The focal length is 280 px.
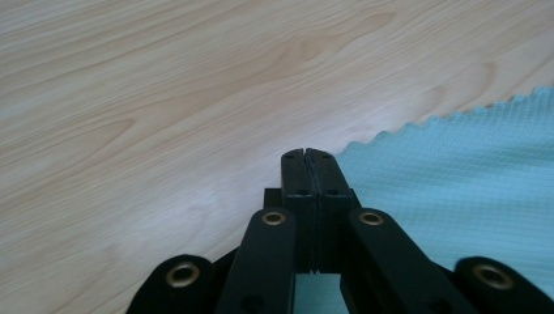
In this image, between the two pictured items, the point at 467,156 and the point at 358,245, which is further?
the point at 467,156

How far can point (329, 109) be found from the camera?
5.72 inches

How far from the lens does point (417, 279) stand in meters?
0.052

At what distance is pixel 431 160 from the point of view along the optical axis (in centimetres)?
12.9

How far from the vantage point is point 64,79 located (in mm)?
164

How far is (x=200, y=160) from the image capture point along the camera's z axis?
13.8 centimetres

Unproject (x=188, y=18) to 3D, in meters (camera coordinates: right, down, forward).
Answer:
(-0.055, -0.087, 0.177)

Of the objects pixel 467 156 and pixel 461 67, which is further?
pixel 461 67

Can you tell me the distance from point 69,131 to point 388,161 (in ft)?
0.525

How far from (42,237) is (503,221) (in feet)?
0.664

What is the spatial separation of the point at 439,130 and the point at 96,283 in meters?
0.170

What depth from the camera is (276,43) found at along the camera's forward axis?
0.165 meters

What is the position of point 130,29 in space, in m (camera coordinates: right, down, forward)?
(-0.092, -0.080, 0.177)

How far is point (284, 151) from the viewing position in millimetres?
138

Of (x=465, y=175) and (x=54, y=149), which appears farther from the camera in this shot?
(x=54, y=149)

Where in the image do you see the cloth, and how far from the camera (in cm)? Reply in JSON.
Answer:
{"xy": [459, 190], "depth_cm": 12.4}

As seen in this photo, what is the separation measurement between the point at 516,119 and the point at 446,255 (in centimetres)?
8.7

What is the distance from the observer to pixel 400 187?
0.107 metres
